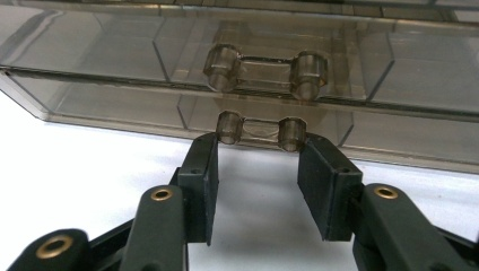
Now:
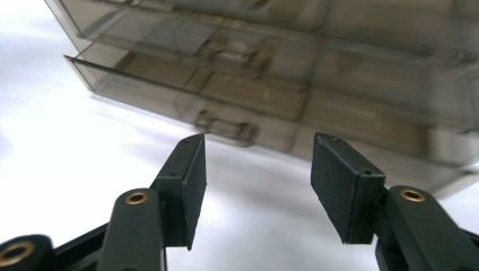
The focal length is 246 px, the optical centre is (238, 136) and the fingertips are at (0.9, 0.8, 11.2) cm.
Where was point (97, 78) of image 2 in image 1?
[52, 93]
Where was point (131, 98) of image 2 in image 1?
[107, 113]
